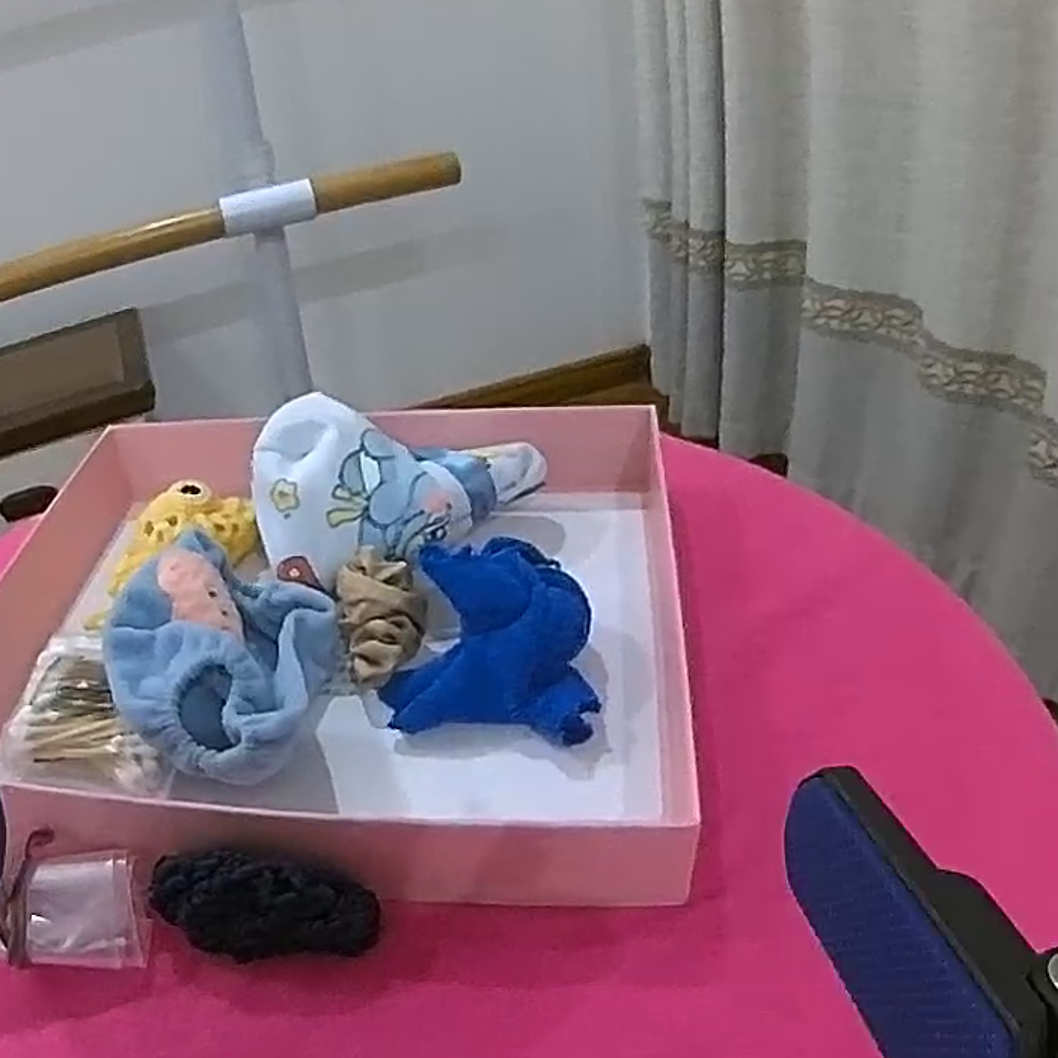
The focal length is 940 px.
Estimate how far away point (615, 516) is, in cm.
42.6
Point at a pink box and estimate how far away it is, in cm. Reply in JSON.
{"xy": [356, 850], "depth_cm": 26.5}
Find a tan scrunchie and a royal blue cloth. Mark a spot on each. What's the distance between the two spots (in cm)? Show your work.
Tan scrunchie: pixel (377, 623), depth ≈ 34.6 cm
Royal blue cloth: pixel (499, 647), depth ≈ 32.0 cm
Offset in the image plane ≈ 4.3 cm
Depth offset = 34.6 − 32.0 = 2.6 cm
Total distance = √(offset in the image plane² + depth offset²) = √(4.3² + 2.6²) = 5.0 cm
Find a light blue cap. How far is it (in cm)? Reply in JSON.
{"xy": [217, 683], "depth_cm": 33.0}
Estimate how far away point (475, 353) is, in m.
1.802
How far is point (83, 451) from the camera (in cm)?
127.5
